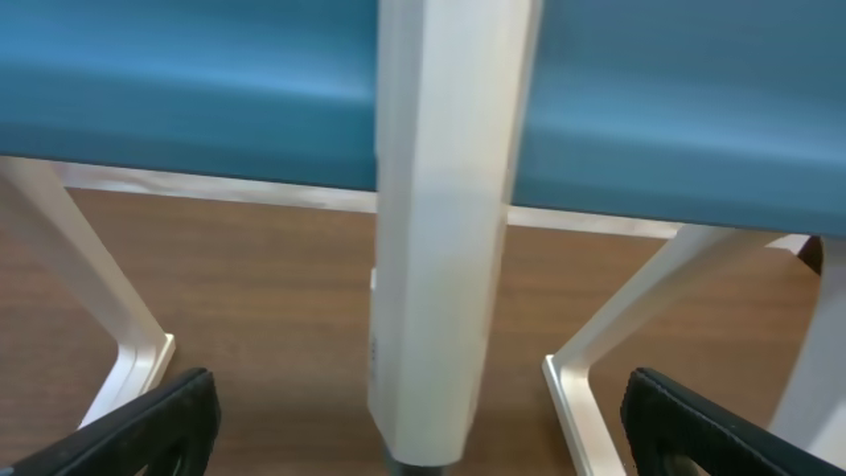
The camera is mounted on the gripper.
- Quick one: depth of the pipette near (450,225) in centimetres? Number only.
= 6.9
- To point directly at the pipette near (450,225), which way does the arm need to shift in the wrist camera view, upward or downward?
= up
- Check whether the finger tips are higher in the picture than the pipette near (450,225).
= no
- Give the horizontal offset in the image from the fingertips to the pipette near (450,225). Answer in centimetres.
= right 0.5
